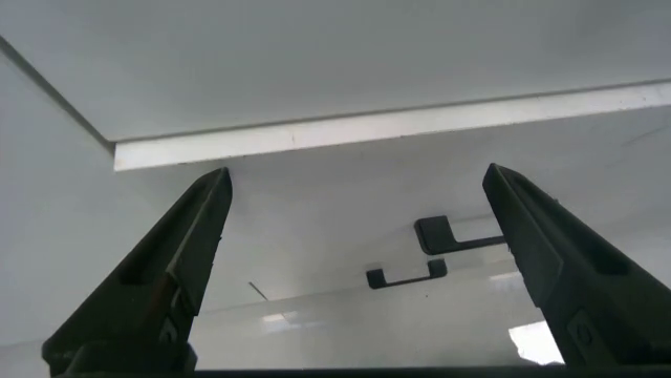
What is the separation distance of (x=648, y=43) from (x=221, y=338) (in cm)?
63.1

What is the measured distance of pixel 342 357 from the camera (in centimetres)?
58.5

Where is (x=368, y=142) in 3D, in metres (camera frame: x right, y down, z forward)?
(0.013, -0.020, 0.133)

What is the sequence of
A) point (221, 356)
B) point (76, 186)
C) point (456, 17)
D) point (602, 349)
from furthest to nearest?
point (221, 356), point (76, 186), point (456, 17), point (602, 349)

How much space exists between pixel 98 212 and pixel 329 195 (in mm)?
111

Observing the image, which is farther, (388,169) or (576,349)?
(388,169)

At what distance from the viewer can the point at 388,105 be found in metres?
0.129

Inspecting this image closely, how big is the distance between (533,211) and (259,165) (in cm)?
9.7

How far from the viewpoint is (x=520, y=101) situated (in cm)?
14.0

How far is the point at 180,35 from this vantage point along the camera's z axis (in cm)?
8.6

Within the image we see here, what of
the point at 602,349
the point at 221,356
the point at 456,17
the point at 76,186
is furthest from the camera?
the point at 221,356

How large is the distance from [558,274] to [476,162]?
8.6 centimetres

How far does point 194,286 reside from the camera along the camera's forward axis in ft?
0.299

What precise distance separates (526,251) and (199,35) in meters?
0.109

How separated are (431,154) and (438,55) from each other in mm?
49

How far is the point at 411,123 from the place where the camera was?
134 millimetres

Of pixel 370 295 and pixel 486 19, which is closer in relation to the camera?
pixel 486 19

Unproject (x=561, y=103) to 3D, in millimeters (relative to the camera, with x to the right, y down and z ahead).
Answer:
(95, -37, 141)

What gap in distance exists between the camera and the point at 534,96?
0.460 feet

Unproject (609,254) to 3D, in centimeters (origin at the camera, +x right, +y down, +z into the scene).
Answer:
(6.7, 1.5, 8.3)

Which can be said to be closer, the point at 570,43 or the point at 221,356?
the point at 570,43

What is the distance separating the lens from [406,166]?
6.22 inches

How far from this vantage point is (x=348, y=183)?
165 millimetres
